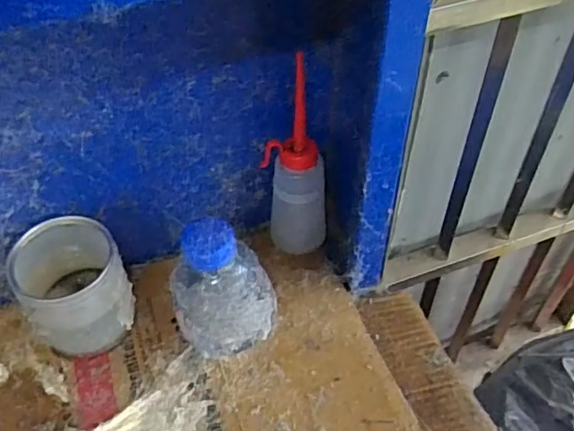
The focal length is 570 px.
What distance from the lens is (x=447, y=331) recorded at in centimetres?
105.2

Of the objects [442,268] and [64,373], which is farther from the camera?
[442,268]

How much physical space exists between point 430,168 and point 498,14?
24.1 centimetres

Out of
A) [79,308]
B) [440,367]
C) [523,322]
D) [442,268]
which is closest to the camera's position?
[79,308]

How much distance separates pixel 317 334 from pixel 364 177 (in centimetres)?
14.7

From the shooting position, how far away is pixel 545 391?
0.651 meters

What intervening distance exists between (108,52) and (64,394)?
266mm

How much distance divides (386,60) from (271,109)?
14.5cm

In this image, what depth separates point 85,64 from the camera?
1.258 ft

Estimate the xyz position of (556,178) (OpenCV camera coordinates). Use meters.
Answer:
(0.379, -0.052, 0.818)

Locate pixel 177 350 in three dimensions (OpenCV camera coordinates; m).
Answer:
(-0.092, 0.113, 0.472)

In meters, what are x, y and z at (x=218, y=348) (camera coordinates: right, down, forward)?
(-0.055, 0.108, 0.456)

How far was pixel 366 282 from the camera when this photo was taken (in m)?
0.510

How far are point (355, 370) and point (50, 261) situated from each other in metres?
0.264

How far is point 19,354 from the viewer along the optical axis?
467 mm

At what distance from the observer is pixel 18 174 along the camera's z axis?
1.373ft

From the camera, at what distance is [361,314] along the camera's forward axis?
504mm

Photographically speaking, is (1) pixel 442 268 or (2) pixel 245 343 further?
(1) pixel 442 268

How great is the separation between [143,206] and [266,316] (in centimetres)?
14.4

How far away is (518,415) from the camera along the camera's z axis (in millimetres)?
622

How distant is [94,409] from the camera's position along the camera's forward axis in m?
0.440

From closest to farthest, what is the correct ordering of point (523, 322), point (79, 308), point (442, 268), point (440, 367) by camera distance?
point (79, 308) → point (440, 367) → point (442, 268) → point (523, 322)
